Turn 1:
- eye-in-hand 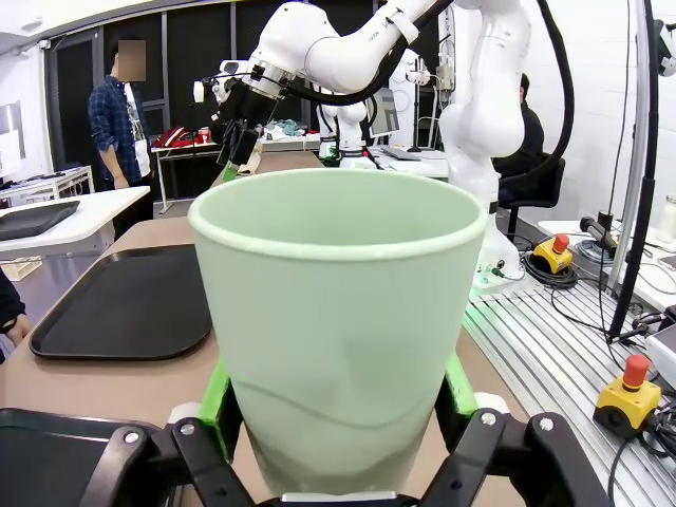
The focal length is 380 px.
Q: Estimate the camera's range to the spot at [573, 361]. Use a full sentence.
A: The estimated depth of the spot at [573, 361] from the camera is 0.6 meters.
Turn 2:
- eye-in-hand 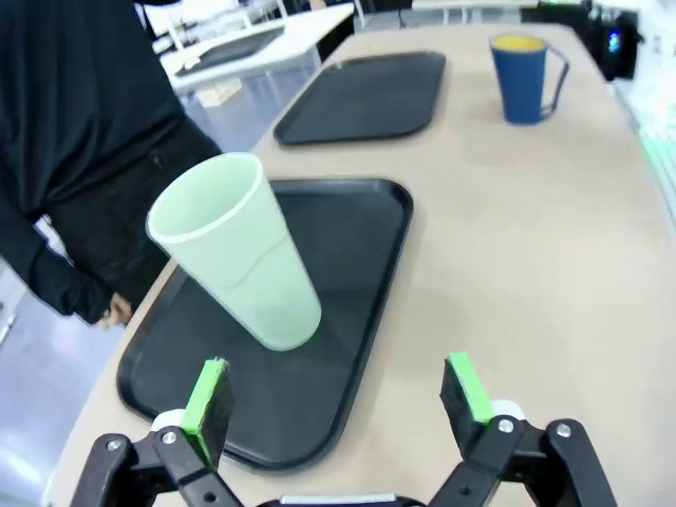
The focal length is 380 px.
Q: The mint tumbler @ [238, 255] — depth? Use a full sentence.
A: From where the picture was taken, the mint tumbler @ [238, 255] is about 0.2 meters away.
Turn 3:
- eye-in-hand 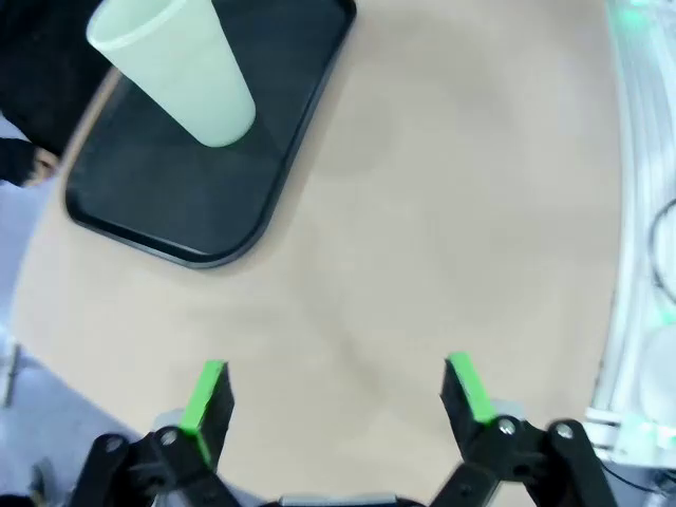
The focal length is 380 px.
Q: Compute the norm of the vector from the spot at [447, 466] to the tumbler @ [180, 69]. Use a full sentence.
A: The distance from the spot at [447, 466] to the tumbler @ [180, 69] is 0.3 meters.
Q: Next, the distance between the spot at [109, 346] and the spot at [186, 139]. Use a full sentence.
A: From the spot at [109, 346] to the spot at [186, 139] it is 0.2 meters.
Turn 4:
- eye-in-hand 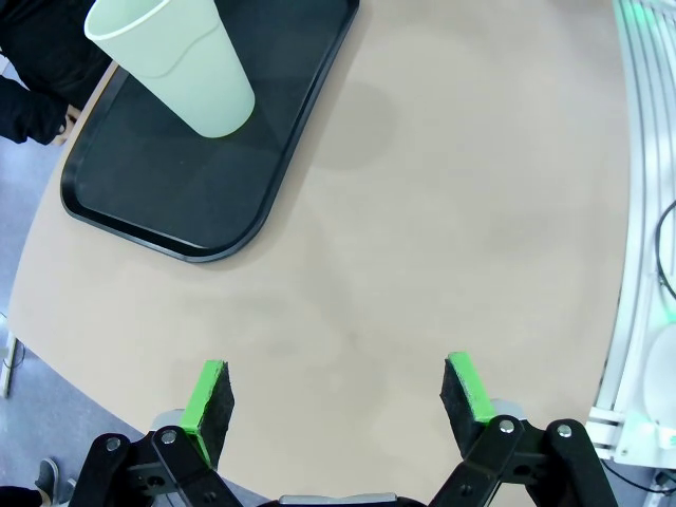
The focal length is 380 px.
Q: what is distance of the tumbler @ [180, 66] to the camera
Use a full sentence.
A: Along the camera's viewing axis, the tumbler @ [180, 66] is 0.2 meters out.
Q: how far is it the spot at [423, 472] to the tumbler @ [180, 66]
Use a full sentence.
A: The estimated distance from the tumbler @ [180, 66] to the spot at [423, 472] is 0.3 meters.
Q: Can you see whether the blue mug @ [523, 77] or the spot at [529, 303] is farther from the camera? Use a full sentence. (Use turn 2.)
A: As for the blue mug @ [523, 77] and the spot at [529, 303], the farther away is the blue mug @ [523, 77].
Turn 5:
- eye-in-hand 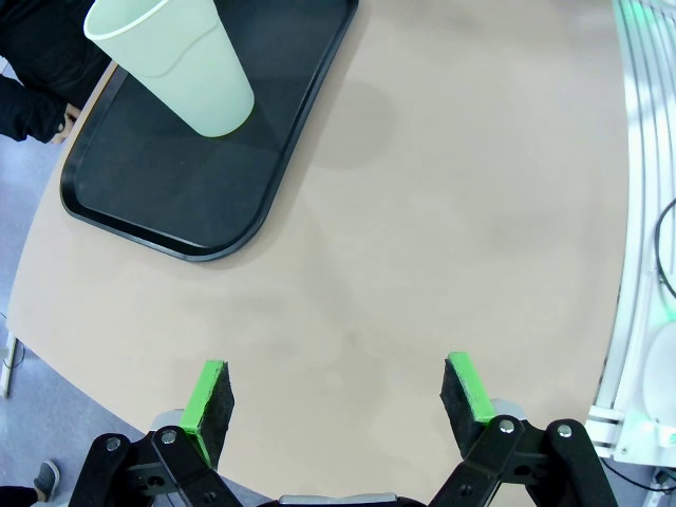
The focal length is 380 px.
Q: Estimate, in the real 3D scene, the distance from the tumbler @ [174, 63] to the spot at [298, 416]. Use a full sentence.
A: The straight-line distance between the tumbler @ [174, 63] and the spot at [298, 416] is 0.3 meters.
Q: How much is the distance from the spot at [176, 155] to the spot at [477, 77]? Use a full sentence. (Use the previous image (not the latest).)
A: The estimated distance from the spot at [477, 77] to the spot at [176, 155] is 0.3 meters.
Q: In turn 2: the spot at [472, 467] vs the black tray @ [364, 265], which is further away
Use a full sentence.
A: Given the spot at [472, 467] and the black tray @ [364, 265], the farther one from the lens is the black tray @ [364, 265].
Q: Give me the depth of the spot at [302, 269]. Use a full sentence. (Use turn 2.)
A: The distance between the lens and the spot at [302, 269] is 0.3 meters.
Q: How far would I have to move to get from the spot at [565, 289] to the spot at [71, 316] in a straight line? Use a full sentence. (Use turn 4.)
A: The distance separating the spot at [565, 289] and the spot at [71, 316] is roughly 0.5 meters.
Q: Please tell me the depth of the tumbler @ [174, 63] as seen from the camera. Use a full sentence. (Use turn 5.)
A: The tumbler @ [174, 63] has a depth from the camera of 0.2 meters.
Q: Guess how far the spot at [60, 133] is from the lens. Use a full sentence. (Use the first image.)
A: Measured from the camera, the spot at [60, 133] is 4.0 meters away.
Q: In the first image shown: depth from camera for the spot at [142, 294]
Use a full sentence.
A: From the lens, the spot at [142, 294] is about 0.5 meters away.
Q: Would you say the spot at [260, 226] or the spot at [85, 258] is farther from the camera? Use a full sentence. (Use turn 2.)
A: When the spot at [260, 226] and the spot at [85, 258] are compared by camera distance, the farther is the spot at [85, 258].
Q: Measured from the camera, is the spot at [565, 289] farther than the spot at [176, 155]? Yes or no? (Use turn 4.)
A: no
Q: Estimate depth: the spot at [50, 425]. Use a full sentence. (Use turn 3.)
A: The spot at [50, 425] sits 1.2 meters from the camera.
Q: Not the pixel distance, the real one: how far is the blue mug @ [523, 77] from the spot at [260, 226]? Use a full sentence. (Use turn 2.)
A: As the crow flies, the blue mug @ [523, 77] to the spot at [260, 226] is 0.4 meters.
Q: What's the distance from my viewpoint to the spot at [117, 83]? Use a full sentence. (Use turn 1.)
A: The image puts the spot at [117, 83] at a depth of 1.9 meters.
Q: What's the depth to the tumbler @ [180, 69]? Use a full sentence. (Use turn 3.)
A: From where the picture was taken, the tumbler @ [180, 69] is about 0.2 meters away.
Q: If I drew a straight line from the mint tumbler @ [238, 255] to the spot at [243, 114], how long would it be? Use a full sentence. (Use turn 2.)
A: The actual distance between the mint tumbler @ [238, 255] and the spot at [243, 114] is close to 3.2 meters.
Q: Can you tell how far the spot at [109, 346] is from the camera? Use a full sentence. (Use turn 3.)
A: Measured from the camera, the spot at [109, 346] is 0.3 meters away.
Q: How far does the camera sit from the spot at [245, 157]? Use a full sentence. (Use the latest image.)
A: The distance from the camera to the spot at [245, 157] is 0.3 meters.
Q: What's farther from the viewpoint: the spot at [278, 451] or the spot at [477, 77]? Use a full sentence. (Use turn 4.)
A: Comparing the spot at [278, 451] with the spot at [477, 77], the object at greater depth is the spot at [477, 77].
